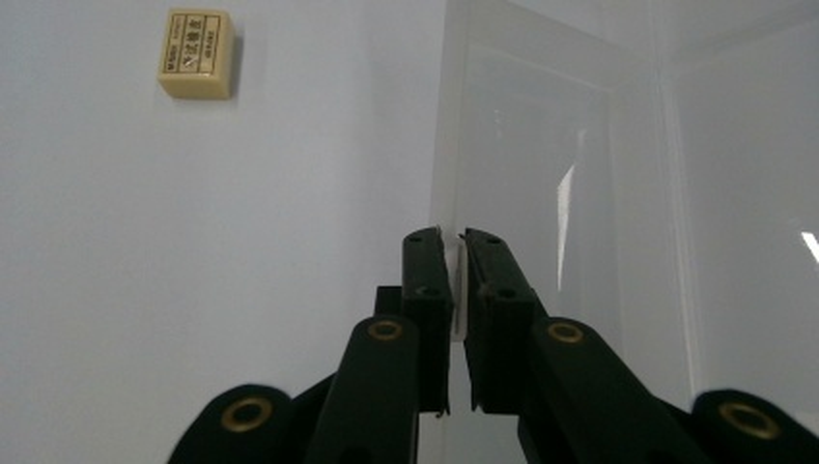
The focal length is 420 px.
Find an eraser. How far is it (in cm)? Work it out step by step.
Pixel: (197, 45)
Endpoints: (163, 54), (230, 54)
Span in the image = 230 - 163 = 67 px
True span: about 2.4 cm
Distance = focal length * true span / span in the image = 420 * 2.4 / 67 = 15.0 cm
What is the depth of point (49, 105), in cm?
15.9
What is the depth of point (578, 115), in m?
0.125
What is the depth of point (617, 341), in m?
0.109
